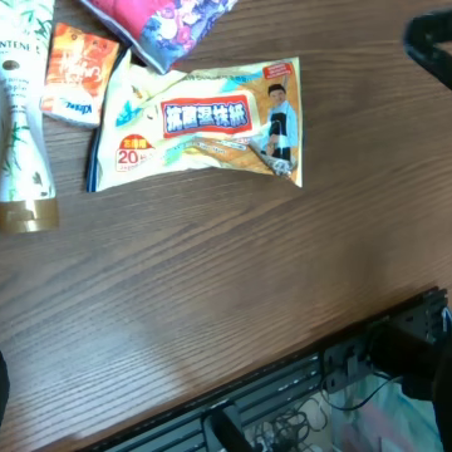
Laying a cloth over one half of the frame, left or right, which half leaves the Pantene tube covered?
Left
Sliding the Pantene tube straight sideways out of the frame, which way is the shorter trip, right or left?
Left
